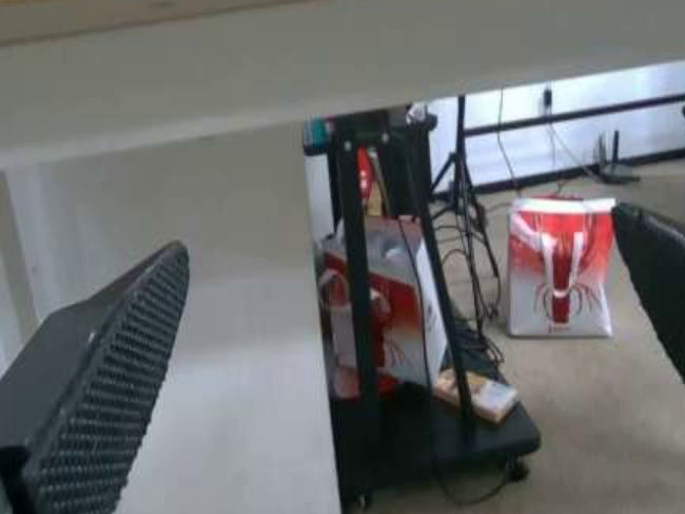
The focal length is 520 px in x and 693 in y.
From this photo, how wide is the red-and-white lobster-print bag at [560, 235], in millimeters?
About 265 millimeters.
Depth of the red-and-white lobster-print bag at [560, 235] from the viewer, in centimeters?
About 145.4 centimeters.
